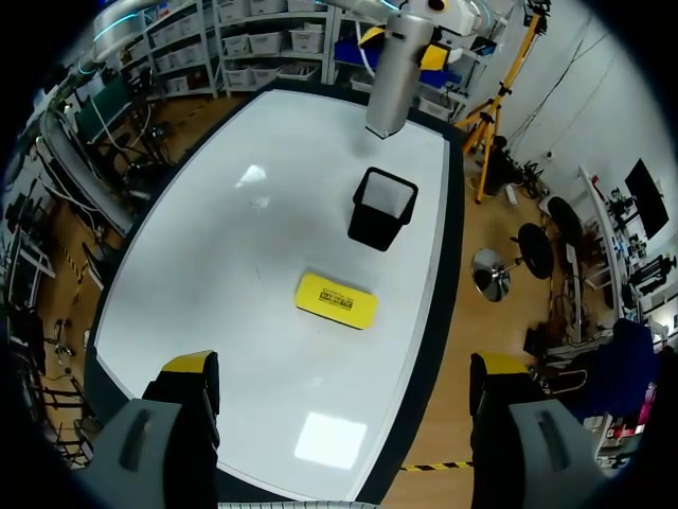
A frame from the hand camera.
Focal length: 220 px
- For the surface at x=373, y=438 and the surface at x=360, y=162, whose distance to the camera is larger?
- The surface at x=360, y=162 is deeper.
- Check: the surface at x=344, y=338 nearer than 600 millimetres to camera?
- Yep.
- I want to know how far the surface at x=351, y=170 is from the camera. (Unit: mm) A rough figure will do.
- The camera is 430 millimetres from the surface at x=351, y=170.
